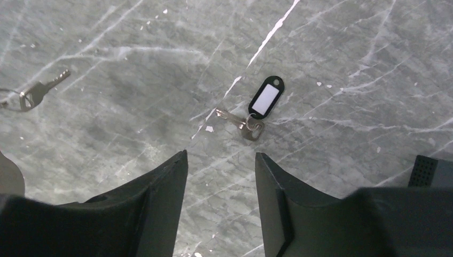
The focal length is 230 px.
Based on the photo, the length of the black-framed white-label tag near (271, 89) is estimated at 0.049 meters.
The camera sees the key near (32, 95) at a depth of 0.248 meters.
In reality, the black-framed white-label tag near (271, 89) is 0.022 meters wide.
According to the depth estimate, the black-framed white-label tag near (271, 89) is 0.236 meters from the camera.
